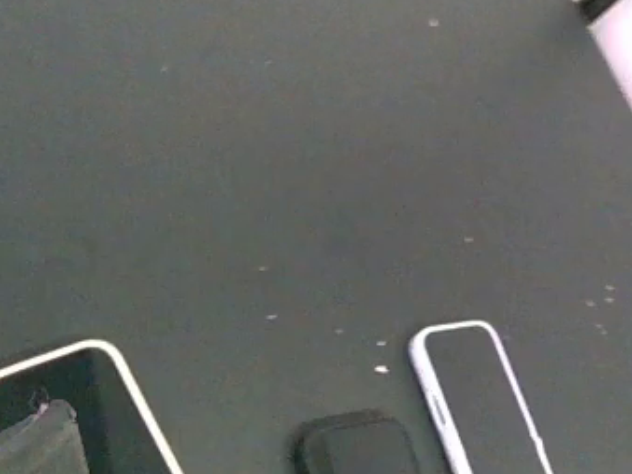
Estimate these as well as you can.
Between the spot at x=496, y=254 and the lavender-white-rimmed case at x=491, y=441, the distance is 16.5 centimetres.
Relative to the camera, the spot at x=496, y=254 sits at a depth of 58.1 centimetres.
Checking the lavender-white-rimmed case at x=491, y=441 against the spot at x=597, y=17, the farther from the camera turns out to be the spot at x=597, y=17.
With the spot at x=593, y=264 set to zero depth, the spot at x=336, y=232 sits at -14.2 centimetres.
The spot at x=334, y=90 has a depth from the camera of 57.6 centimetres.
